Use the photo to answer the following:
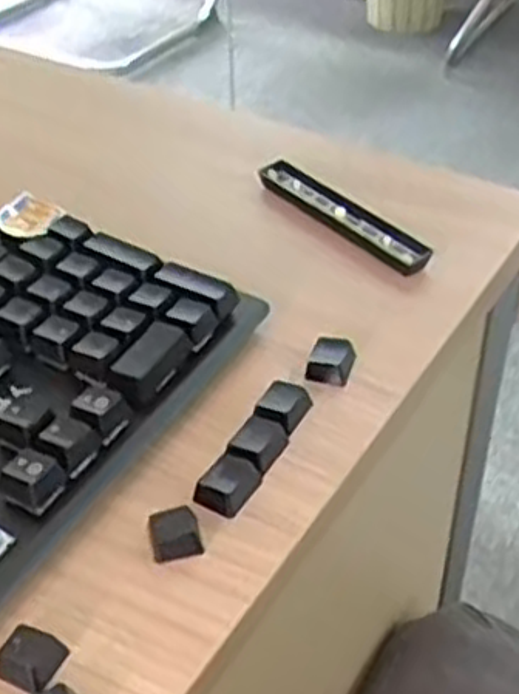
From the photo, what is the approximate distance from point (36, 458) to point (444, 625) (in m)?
0.333

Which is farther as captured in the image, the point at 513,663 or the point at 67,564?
the point at 513,663

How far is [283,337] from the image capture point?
445mm

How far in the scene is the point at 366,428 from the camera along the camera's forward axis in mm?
397

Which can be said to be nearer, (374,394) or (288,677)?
(374,394)

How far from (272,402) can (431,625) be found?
0.260 m

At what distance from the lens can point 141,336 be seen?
39.7 cm

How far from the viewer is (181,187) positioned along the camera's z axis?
0.558 metres

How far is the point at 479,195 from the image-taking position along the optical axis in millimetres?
528

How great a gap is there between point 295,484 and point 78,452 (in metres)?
0.083

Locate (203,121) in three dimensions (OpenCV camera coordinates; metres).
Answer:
(-0.033, -0.133, 0.576)

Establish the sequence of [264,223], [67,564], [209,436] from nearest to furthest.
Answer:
[67,564], [209,436], [264,223]

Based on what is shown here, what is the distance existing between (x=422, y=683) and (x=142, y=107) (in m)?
0.369

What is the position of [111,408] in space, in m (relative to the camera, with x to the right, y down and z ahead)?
(-0.055, 0.023, 0.369)

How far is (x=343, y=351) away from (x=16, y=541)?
0.158 meters

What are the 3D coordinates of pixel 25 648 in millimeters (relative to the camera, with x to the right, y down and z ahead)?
(-73, 94, 312)

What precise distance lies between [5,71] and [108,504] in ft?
1.279

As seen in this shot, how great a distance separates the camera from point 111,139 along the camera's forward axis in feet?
1.901

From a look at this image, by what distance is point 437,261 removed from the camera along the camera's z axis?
478 mm

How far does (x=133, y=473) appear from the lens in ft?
1.242

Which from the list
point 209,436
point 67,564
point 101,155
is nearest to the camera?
point 67,564

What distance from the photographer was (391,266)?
1.575 ft

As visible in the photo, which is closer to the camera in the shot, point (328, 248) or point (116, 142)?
point (328, 248)
